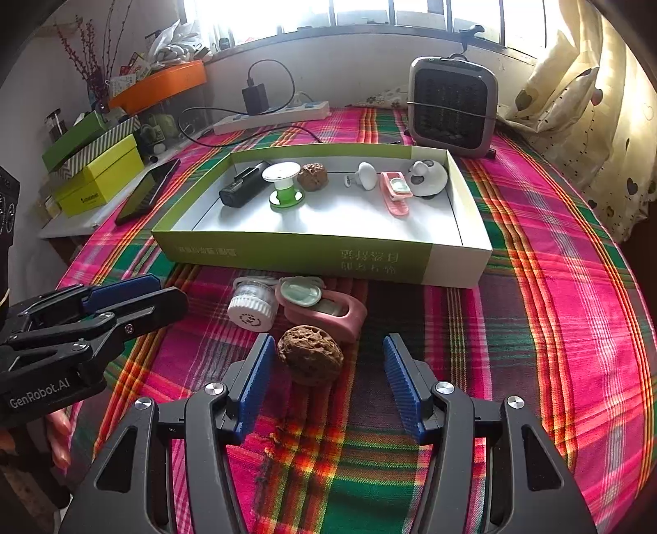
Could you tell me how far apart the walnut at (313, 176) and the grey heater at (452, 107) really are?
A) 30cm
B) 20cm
B)
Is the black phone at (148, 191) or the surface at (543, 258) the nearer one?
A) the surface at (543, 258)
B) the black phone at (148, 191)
A)
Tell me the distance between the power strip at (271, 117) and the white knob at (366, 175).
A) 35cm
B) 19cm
A)
